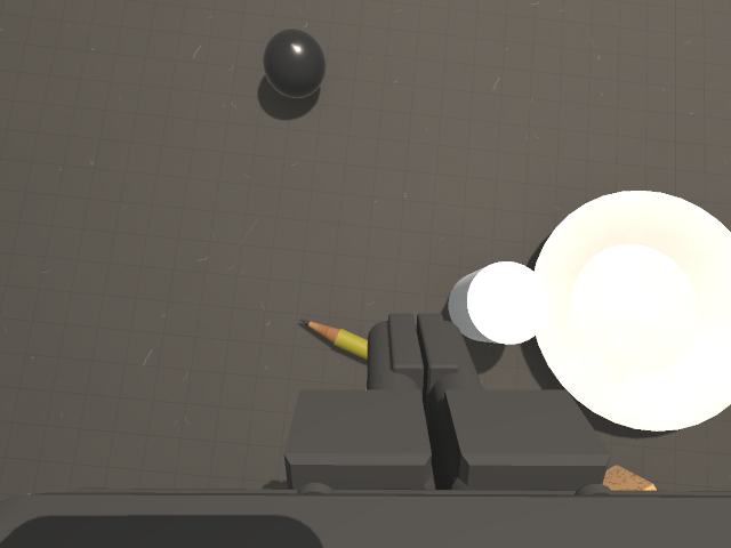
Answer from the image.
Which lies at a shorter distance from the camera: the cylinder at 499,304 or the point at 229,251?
the cylinder at 499,304
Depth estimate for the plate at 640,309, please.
28.8 cm
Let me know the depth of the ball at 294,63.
26.6 cm
